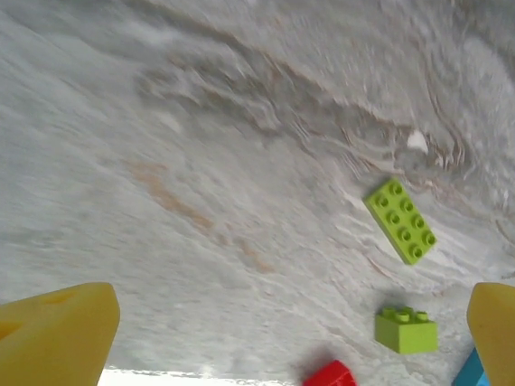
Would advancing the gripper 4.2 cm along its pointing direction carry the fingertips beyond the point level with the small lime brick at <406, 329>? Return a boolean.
False
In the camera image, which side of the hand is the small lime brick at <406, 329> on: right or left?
Right.
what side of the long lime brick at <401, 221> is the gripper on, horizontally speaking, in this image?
Left.
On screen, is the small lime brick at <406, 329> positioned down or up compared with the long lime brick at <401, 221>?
Down.
